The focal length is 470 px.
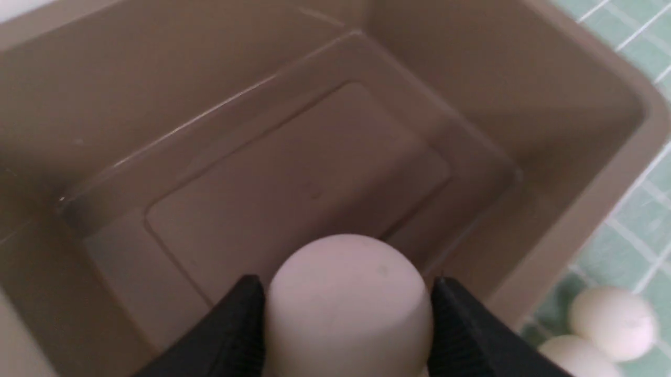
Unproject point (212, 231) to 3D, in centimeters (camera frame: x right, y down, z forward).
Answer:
(-7.1, 2.1, 26.7)

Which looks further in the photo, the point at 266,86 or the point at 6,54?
the point at 266,86

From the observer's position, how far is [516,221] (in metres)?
0.253

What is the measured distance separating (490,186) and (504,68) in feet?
0.249

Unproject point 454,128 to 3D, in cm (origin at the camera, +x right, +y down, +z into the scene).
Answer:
(8.1, -4.6, 32.7)

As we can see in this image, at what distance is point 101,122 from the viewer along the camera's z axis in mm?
250

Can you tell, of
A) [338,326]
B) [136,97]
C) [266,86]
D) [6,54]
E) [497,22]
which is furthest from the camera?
[266,86]

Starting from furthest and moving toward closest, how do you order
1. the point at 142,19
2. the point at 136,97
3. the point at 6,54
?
the point at 136,97 > the point at 142,19 > the point at 6,54

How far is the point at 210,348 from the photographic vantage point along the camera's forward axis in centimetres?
8.3

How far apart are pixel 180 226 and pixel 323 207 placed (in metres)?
0.082

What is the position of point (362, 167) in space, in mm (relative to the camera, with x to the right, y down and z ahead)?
(16, -18, 302)

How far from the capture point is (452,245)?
0.931 feet

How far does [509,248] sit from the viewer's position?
218 mm

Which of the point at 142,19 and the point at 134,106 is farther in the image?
the point at 134,106

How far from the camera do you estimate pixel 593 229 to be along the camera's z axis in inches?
7.79

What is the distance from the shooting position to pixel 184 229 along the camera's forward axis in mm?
265

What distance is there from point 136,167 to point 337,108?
0.133m

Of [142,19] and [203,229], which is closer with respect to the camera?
[142,19]

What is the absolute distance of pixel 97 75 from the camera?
0.752 feet

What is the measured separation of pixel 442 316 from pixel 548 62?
0.753ft

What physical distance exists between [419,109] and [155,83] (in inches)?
6.80

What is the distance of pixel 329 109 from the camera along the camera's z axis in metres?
0.321

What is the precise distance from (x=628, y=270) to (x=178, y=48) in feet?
0.982
